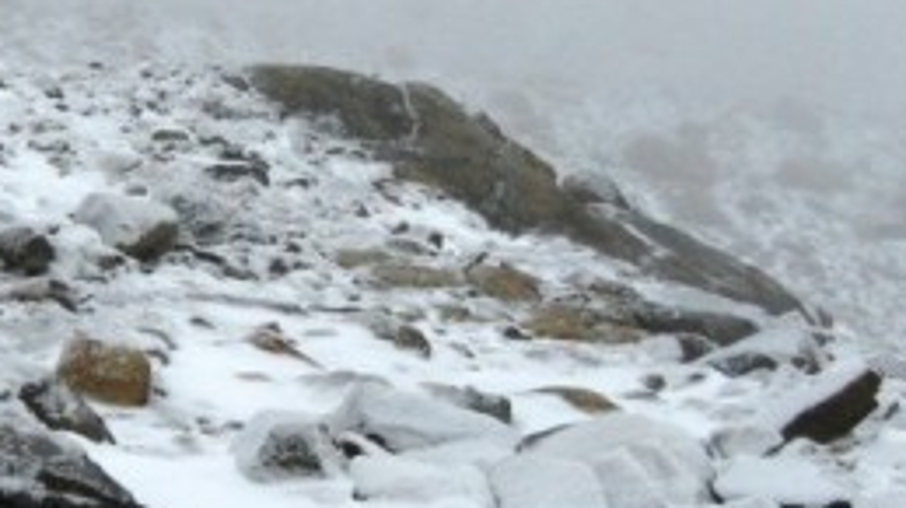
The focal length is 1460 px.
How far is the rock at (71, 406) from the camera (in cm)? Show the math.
Opposite edges: (23, 383), (111, 442)
True size ≈ 33.2 cm
Size in the image = sqrt((111 - 23)^2 + (442 - 383)^2) = 106 px
Distance = focal length * true size / size in the image = 1460 * 33.2 / 106 = 457.3 cm
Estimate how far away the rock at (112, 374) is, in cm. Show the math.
Opposite edges: (55, 363), (156, 385)
True size ≈ 36.9 cm
Size in the image = sqrt((156 - 55)^2 + (385 - 363)^2) = 103 px
Distance = focal length * true size / size in the image = 1460 * 36.9 / 103 = 523.0 cm
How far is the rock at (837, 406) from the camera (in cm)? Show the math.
Opposite edges: (785, 441), (881, 375)
True size ≈ 45.5 cm
Size in the image = sqrt((881 - 785)^2 + (441 - 375)^2) = 116 px
Distance = focal length * true size / size in the image = 1460 * 45.5 / 116 = 572.7 cm
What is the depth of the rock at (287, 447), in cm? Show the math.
Opposite edges: (232, 450), (341, 450)
True size ≈ 32.0 cm
Size in the image = 341 - 232 = 109 px
Distance = focal length * true size / size in the image = 1460 * 32.0 / 109 = 428.6 cm
